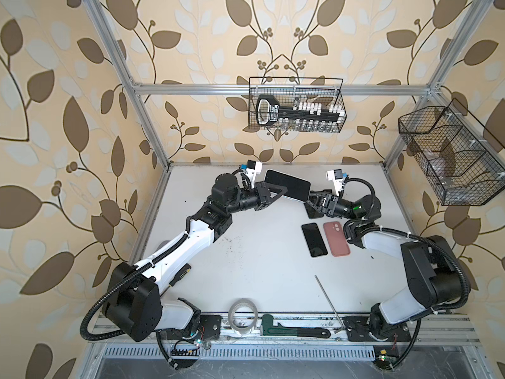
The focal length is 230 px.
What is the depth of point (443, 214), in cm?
88.7
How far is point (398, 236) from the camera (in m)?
0.567
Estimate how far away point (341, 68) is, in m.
0.876
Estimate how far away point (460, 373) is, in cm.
68.2
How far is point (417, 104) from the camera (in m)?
0.986
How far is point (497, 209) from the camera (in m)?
0.695
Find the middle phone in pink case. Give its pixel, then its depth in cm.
(316, 246), 93.3 cm
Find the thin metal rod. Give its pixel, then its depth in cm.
(341, 325), 75.5 cm
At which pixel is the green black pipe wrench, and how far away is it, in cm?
(268, 328), 73.9 cm
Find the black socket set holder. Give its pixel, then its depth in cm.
(268, 112), 85.1 cm
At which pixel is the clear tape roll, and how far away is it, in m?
(243, 330), 0.730 m
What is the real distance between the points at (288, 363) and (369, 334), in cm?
26.9
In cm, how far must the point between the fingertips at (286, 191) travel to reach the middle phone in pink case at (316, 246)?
34.9
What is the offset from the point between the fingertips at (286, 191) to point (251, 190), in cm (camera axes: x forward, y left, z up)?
-4.0, 10.7, 0.2
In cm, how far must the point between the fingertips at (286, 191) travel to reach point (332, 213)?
15.1
